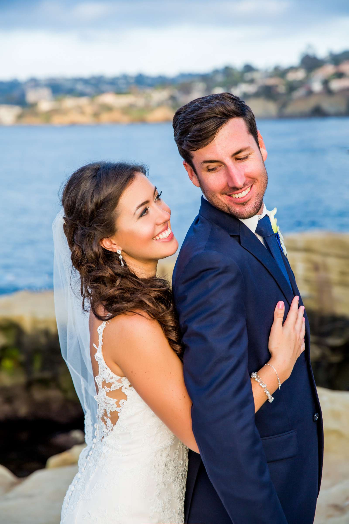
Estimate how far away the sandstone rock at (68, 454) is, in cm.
439.1
